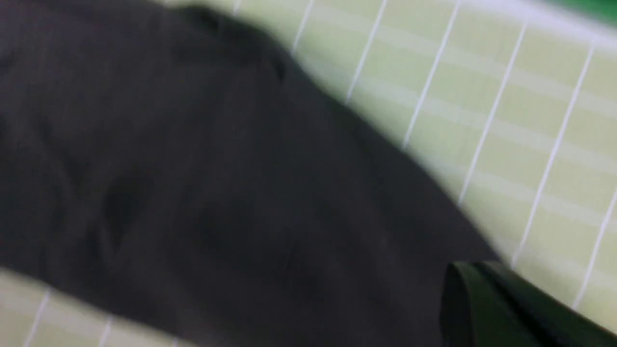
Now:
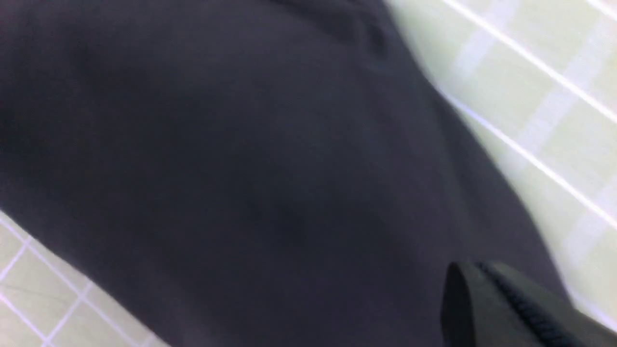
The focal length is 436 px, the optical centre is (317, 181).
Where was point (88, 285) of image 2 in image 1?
out of view
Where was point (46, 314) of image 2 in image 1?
out of view
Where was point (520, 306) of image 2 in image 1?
on the gripper
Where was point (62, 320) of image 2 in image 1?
out of view
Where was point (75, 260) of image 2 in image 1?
out of view
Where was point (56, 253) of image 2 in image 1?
out of view
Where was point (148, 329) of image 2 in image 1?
out of view
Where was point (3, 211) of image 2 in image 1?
out of view
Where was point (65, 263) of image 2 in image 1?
out of view
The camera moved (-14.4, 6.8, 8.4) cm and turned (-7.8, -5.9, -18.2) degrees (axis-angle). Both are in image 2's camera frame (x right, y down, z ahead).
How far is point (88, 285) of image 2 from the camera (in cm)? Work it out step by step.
In image 1: out of view, so can't triangulate
Depth by eye ≈ 26.9 cm
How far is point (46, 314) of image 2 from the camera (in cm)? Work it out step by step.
In image 1: out of view, so can't triangulate
Depth by eye ≈ 27.6 cm
